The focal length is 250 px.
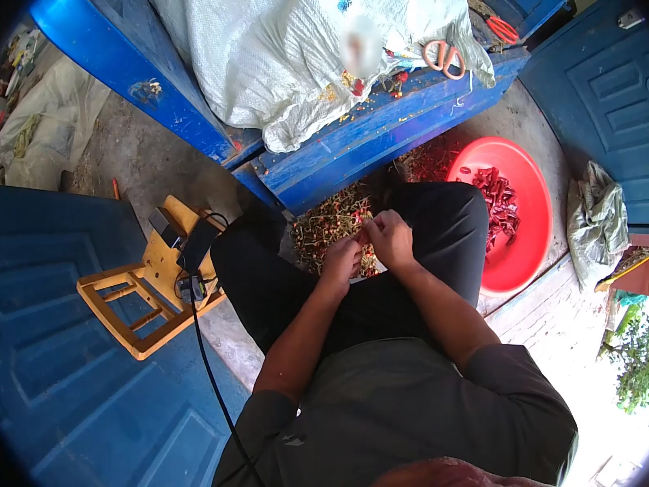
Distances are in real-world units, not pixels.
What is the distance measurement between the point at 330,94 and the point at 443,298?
41.1cm

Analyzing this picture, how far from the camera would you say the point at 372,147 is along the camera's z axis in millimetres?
540

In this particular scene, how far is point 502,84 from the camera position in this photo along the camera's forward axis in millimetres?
524

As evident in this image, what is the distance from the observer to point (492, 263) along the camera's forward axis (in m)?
0.996

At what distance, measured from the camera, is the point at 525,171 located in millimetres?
827

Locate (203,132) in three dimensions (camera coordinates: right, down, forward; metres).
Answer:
(-0.153, -0.139, 0.263)

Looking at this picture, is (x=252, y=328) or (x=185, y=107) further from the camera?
(x=252, y=328)

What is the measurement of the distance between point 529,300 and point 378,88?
1.343 meters

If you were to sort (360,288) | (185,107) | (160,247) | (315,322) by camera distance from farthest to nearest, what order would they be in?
1. (360,288)
2. (160,247)
3. (315,322)
4. (185,107)

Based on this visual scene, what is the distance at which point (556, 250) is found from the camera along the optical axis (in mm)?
1028

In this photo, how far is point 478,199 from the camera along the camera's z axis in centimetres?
44.8

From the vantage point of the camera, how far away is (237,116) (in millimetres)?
331

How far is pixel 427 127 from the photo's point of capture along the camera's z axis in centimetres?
58.9

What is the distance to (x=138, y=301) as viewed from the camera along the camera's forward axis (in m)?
0.710

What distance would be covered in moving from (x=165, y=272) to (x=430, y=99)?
856 mm

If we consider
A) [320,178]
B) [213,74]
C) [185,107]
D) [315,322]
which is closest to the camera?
[185,107]

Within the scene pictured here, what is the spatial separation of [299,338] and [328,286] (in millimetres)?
107

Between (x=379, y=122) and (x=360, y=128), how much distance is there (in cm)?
4.8

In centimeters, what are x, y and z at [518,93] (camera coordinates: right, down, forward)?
(118.9, -92.8, 97.0)

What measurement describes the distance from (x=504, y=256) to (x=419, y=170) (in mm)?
611

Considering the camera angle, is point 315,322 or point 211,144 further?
point 315,322

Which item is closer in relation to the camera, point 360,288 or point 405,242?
point 405,242

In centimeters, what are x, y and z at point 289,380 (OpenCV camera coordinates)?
(-6.1, 22.9, 37.0)
